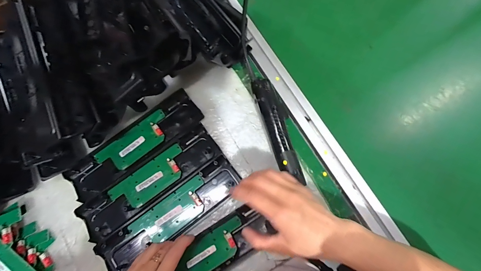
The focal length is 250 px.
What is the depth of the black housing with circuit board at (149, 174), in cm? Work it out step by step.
Opposite edges: (87, 229), (222, 151)
Actual span ~ 26.1 cm
Apparent span = sqrt((222 - 87)**2 + (229 - 151)**2) = 156 px
Depth = focal length * actual span / apparent span = 250 * 26.1 / 156 = 41.8 cm
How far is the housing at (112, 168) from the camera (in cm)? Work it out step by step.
Opposite edges: (75, 189), (194, 103)
Actual span ~ 25.6 cm
Apparent span = sqrt((194 - 75)**2 + (189 - 103)**2) = 147 px
Depth = focal length * actual span / apparent span = 250 * 25.6 / 147 = 43.5 cm
